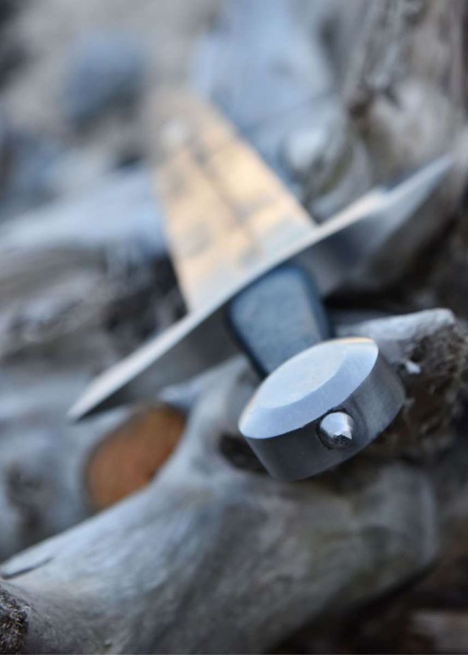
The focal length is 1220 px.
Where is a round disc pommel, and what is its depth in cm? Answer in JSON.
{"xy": [322, 407], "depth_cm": 37.3}
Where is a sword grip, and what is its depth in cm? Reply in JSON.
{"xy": [278, 317], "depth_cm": 44.3}
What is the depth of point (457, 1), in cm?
52.6
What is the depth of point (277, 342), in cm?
43.5
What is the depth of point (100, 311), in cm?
63.1
